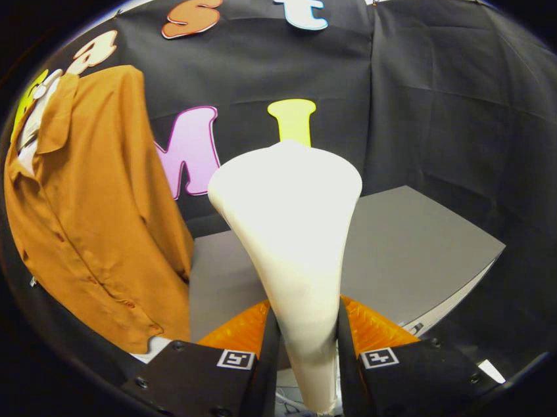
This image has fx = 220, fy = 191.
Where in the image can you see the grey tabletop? <409, 252>
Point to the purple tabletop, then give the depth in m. I don't see any purple tabletop in this image.
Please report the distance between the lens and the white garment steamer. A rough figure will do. Around 0.11 m.
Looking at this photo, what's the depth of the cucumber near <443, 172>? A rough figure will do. I don't see the cucumber anywhere in the frame.
